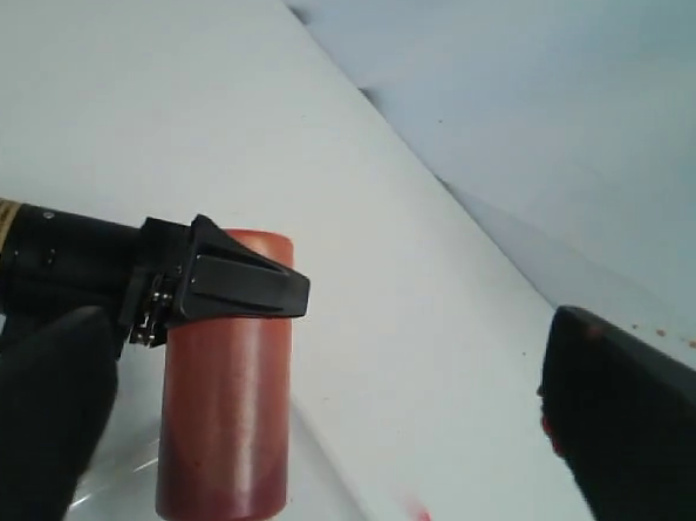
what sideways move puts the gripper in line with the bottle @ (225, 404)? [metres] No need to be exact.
0.05 metres to the left.

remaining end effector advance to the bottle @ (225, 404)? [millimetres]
143 millimetres.

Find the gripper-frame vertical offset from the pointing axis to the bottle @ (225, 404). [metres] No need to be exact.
0.12 metres down.

